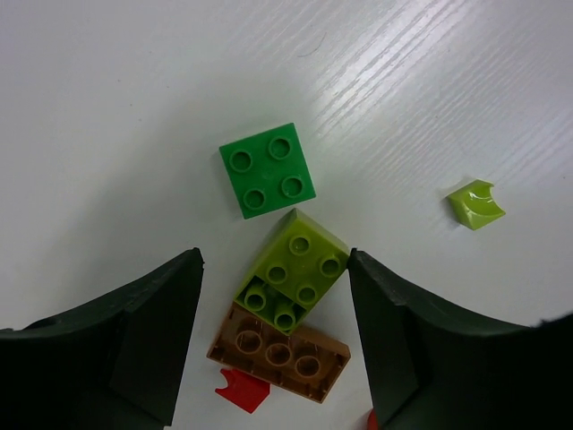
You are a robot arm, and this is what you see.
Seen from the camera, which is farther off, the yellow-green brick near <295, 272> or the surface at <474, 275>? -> the surface at <474, 275>
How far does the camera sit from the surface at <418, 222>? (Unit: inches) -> 6.5 in
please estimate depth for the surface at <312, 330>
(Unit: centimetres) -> 17.9 cm
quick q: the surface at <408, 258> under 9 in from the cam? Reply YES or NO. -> YES
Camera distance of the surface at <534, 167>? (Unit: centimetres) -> 15.8 cm
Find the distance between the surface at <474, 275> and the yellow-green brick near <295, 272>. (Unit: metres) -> 0.093 m
